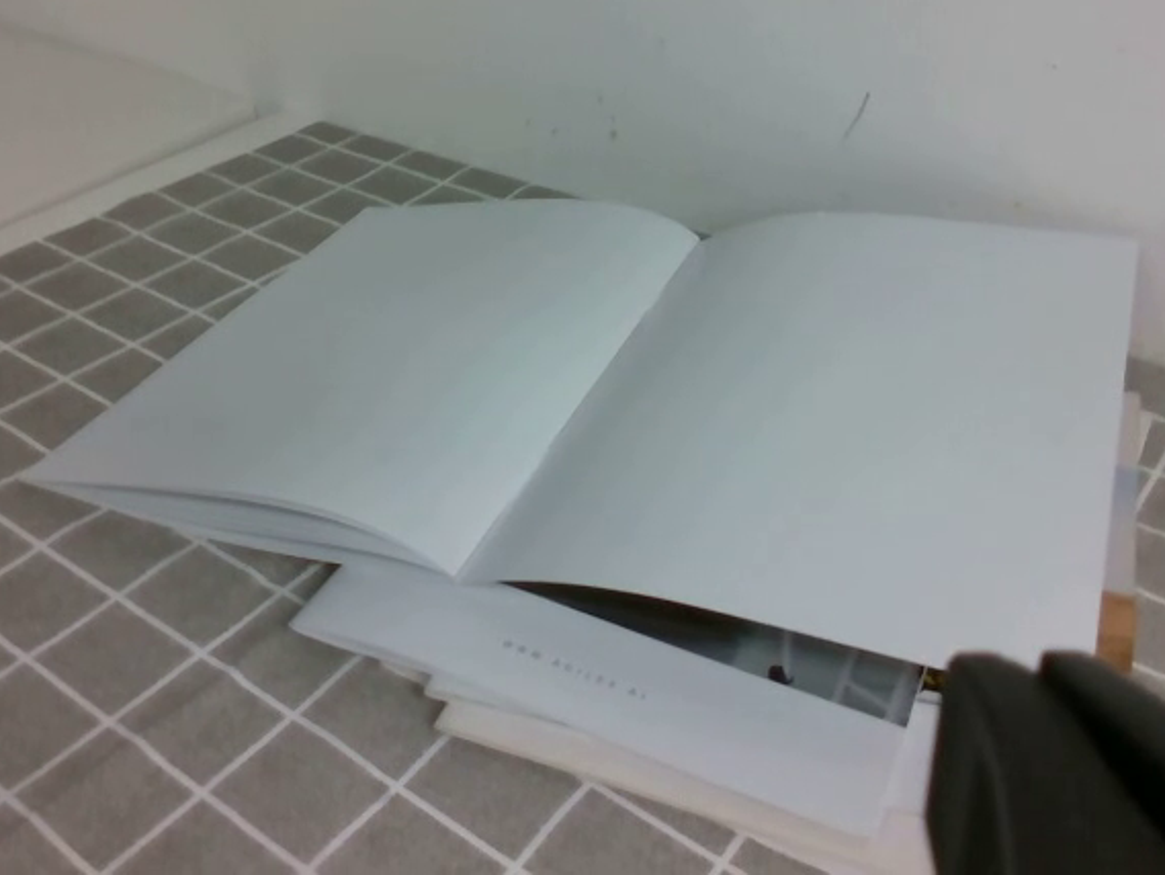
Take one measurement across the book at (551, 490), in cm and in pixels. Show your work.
Real size ≈ 41.2 cm
Endpoints: (65, 442), (1104, 546)
Size in pixels = √((1104 - 65)² + (546 - 442)²) = 1044 px
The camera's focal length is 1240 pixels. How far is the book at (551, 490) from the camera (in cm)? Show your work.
Distance from the camera = focal length × real size / size in pixels = 1240 × 41.2 / 1044 = 48.9 cm
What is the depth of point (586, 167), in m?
0.765
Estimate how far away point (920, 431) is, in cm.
48.0
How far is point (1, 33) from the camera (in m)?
1.018
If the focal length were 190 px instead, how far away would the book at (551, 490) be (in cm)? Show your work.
Distance from the camera = focal length × real size / size in pixels = 190 × 41.2 / 1044 = 7.5 cm
